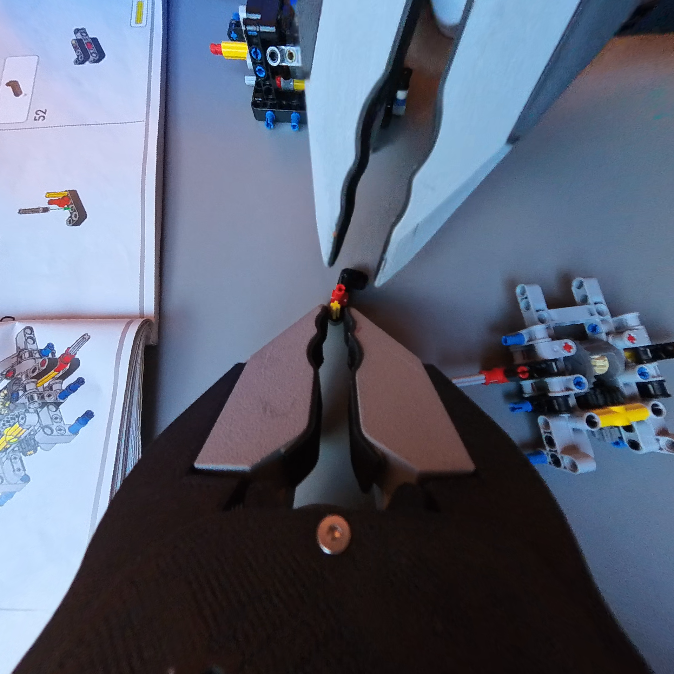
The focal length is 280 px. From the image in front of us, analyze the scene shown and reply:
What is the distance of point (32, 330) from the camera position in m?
0.129

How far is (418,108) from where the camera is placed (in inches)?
7.41

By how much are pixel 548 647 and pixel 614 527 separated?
14.8 cm

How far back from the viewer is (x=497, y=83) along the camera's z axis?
0.262ft

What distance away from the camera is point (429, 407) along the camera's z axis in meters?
0.079

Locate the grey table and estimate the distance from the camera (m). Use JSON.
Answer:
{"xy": [233, 218], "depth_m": 0.165}

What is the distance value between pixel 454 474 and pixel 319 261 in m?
0.128

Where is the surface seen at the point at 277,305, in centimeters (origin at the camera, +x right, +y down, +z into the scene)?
(-3.2, -1.7, 15.4)

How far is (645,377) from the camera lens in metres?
0.127

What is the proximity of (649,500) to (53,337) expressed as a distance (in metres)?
0.292

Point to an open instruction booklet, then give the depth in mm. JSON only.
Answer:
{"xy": [73, 218], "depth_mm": 156}

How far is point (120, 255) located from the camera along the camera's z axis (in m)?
0.152

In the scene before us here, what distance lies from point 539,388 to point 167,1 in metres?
0.353

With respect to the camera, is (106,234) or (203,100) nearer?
(106,234)

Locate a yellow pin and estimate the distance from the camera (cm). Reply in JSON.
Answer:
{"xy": [335, 310], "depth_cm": 13.6}

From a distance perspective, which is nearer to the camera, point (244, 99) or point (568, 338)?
point (568, 338)

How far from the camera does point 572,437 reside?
0.126 m

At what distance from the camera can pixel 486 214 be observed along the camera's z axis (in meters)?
0.172

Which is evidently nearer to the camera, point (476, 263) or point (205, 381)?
point (205, 381)

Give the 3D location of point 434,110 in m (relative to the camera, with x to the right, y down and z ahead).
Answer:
(0.065, -0.151, 0.188)
